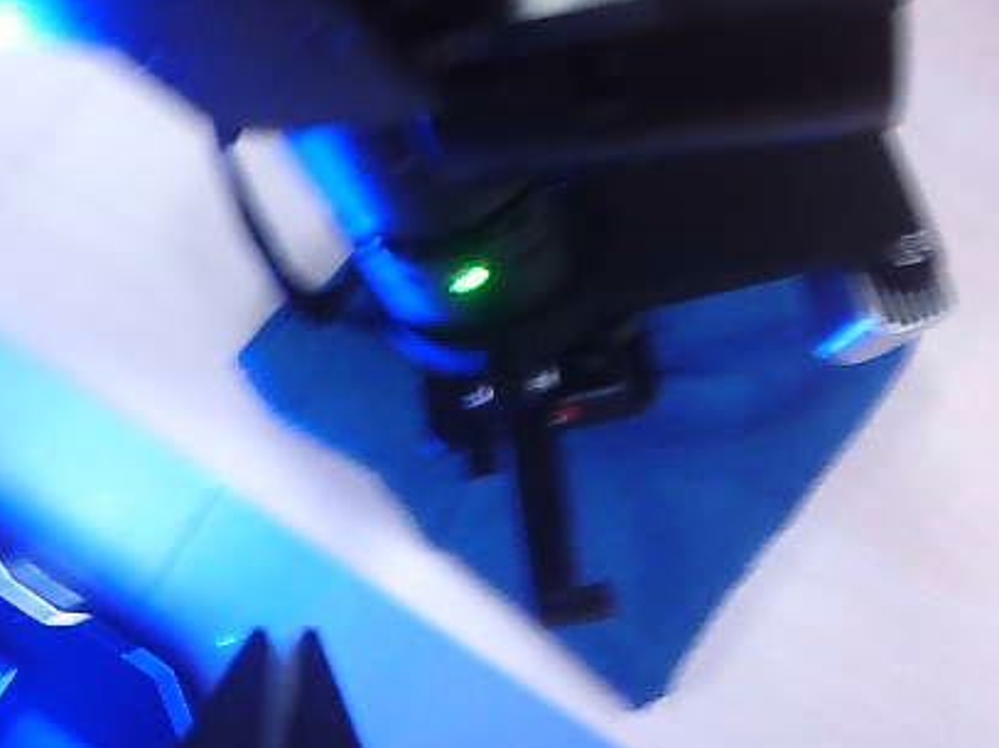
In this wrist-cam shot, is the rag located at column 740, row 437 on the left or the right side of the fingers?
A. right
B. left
A.
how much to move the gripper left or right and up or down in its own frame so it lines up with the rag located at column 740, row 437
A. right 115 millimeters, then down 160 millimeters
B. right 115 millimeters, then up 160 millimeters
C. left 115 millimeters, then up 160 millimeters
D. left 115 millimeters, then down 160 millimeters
A.
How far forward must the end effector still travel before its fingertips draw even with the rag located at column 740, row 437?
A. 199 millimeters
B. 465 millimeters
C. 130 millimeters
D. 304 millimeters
A.
